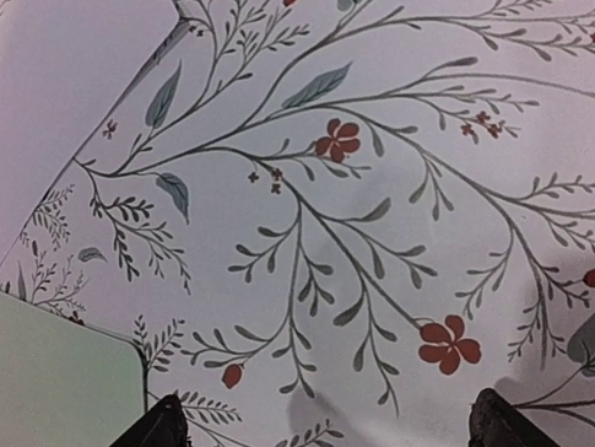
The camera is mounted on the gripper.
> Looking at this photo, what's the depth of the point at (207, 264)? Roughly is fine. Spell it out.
Sixteen centimetres.
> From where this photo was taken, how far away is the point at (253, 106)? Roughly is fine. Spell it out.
Sixteen centimetres.
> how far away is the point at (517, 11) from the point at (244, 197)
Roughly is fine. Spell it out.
Twelve centimetres.
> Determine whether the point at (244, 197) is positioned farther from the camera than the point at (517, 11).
Yes.
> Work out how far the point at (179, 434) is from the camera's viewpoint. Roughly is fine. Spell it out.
Nine centimetres.
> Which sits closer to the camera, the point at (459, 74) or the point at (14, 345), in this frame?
The point at (459, 74).
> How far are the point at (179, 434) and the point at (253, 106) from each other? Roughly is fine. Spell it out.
Twelve centimetres.
